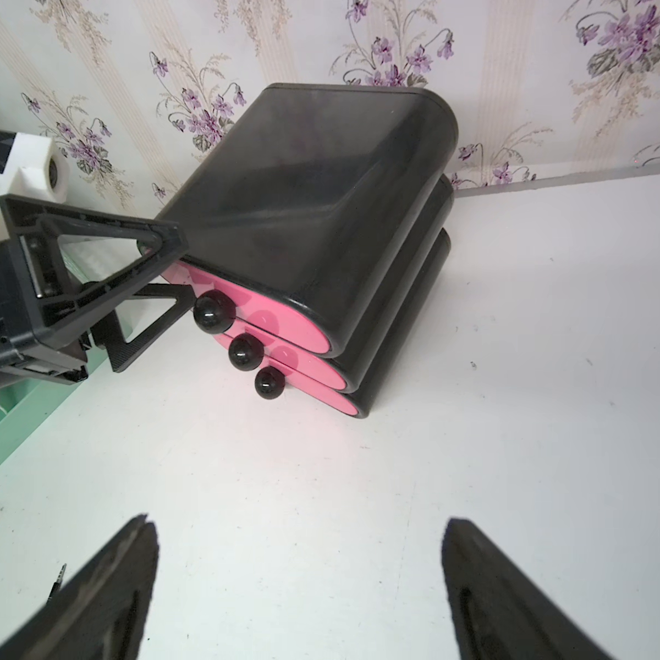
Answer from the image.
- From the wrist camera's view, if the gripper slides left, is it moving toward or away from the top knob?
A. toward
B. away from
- A
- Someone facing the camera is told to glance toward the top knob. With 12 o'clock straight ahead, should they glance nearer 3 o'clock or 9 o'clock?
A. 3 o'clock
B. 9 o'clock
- A
